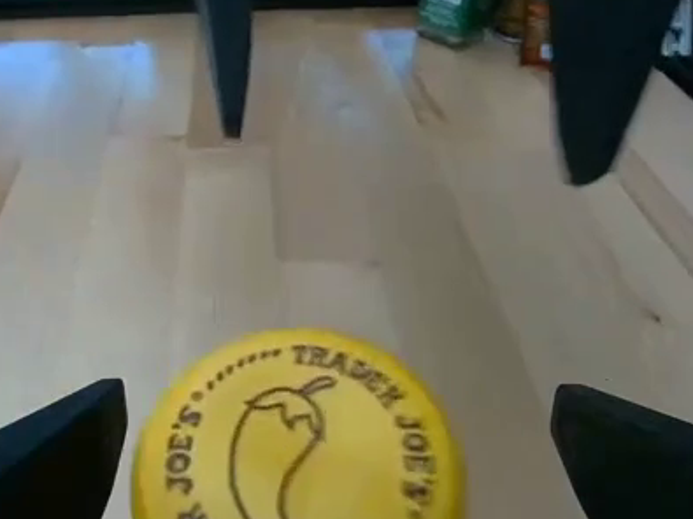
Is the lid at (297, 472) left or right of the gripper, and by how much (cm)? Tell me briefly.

0.7 centimetres left.

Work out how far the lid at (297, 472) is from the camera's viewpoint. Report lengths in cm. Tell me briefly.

Approximately 7.6 centimetres.

